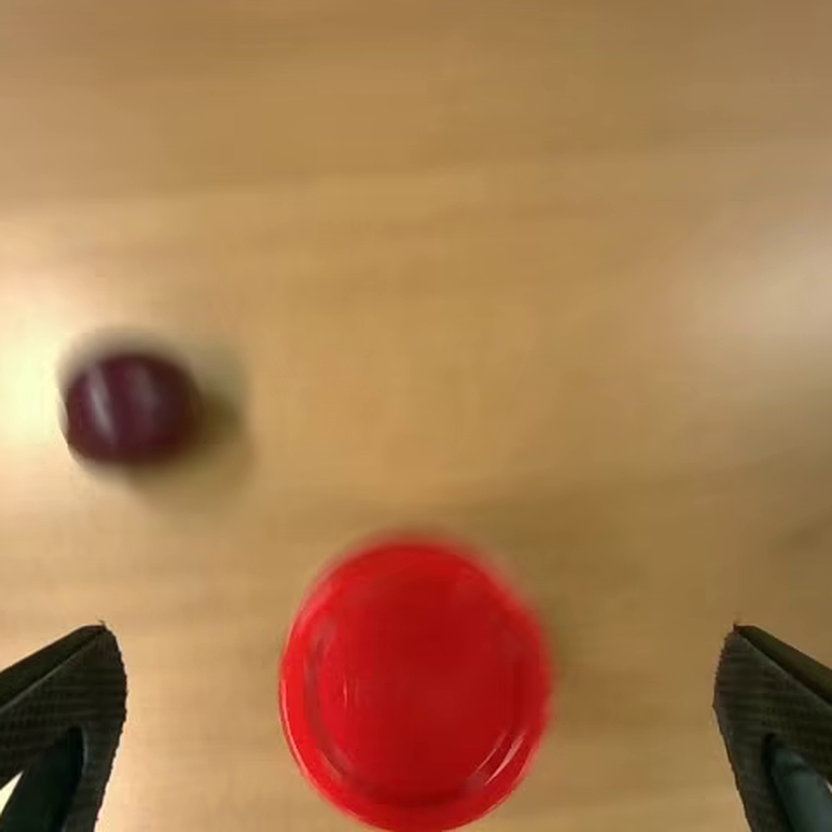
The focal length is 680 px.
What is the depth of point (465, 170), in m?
0.34
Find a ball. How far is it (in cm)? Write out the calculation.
Position in the image: (129, 406)
Opposite edges: (65, 410), (198, 410)
Apparent span = 198 - 65 = 133 px
Real span ≈ 4.8 cm
Depth = focal length · real span / apparent span = 680 · 4.8 / 133 = 24.5 cm
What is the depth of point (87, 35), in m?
0.36
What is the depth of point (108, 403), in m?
0.25
